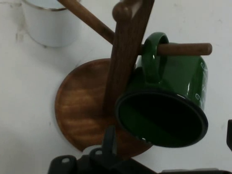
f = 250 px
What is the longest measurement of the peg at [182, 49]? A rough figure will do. 4 cm
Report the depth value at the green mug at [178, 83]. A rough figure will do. 22 cm
